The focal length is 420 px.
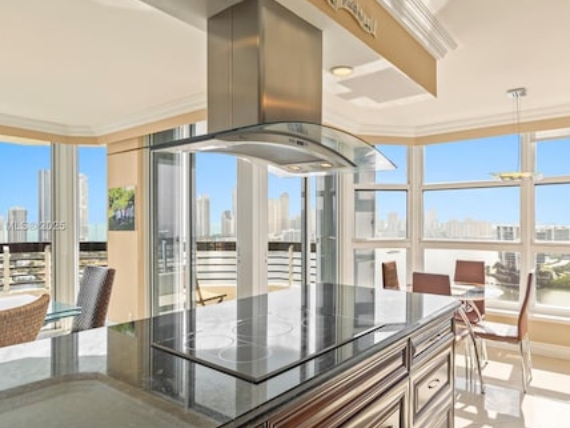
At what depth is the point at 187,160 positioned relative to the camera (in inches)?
192

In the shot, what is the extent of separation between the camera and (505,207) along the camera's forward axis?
4.46 m

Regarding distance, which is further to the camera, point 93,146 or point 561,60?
point 93,146

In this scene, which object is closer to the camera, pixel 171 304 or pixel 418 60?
pixel 418 60

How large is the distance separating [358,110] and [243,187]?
4.87 ft

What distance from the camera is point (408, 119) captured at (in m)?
4.71

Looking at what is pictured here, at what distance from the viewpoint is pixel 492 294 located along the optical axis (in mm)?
4016

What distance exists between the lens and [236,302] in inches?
89.4

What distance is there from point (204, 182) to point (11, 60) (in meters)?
2.01

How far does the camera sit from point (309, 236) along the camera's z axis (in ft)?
15.1

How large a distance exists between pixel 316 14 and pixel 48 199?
15.8 feet

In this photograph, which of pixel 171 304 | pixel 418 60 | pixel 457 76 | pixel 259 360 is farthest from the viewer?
pixel 171 304

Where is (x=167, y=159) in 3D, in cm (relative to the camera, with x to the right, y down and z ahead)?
(-135, -63, 504)

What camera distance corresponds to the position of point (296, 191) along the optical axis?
4.50m

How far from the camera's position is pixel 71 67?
341 cm

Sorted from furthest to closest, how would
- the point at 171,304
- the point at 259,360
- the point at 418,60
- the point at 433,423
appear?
the point at 171,304, the point at 418,60, the point at 433,423, the point at 259,360

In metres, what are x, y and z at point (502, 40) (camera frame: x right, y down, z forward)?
(1.41, -1.12, 2.63)

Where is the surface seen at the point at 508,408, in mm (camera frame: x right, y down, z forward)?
(1628, 1419, 2882)

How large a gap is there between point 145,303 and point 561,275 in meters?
4.49

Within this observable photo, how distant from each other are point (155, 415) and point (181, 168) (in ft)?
13.8

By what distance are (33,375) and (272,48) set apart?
135 cm

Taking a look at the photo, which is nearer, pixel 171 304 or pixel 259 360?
pixel 259 360

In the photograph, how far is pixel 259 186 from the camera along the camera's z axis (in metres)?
4.09
